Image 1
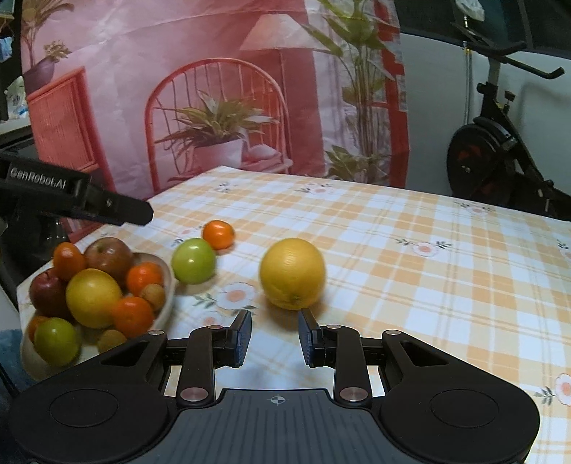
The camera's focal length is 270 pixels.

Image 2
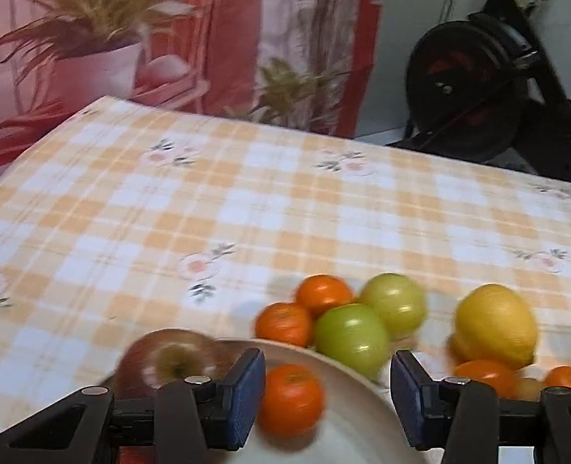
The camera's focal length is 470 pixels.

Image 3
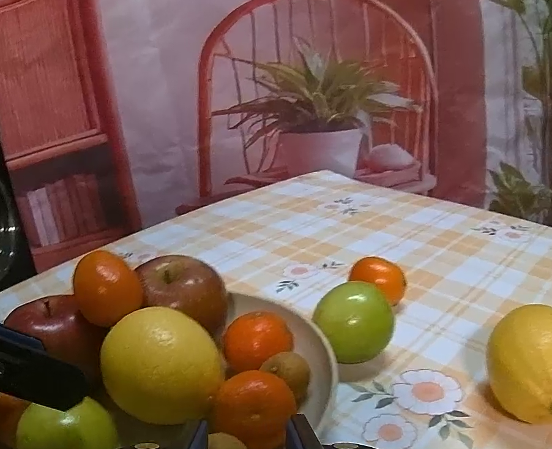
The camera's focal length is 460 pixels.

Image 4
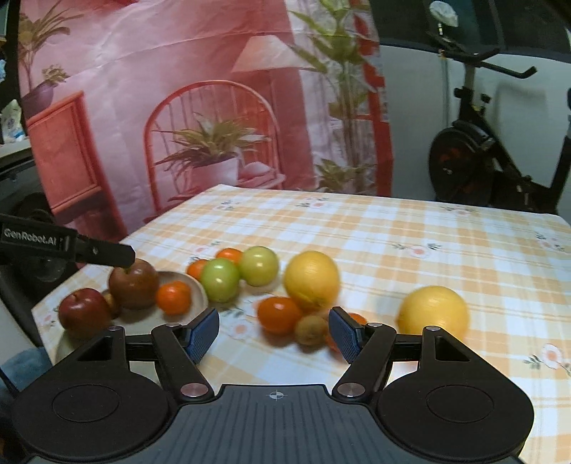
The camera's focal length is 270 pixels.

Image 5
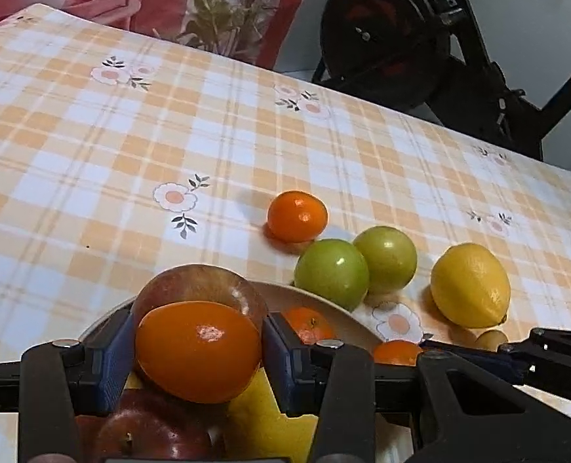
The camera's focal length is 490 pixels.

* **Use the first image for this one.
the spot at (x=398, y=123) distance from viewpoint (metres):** 0.89
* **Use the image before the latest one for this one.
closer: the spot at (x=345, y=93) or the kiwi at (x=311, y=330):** kiwi at (x=311, y=330)
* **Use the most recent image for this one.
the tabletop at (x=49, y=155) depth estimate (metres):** 0.32
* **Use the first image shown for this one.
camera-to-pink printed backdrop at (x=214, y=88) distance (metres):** 0.65
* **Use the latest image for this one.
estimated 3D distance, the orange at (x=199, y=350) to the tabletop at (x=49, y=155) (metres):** 0.25
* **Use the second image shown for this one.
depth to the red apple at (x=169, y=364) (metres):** 0.21
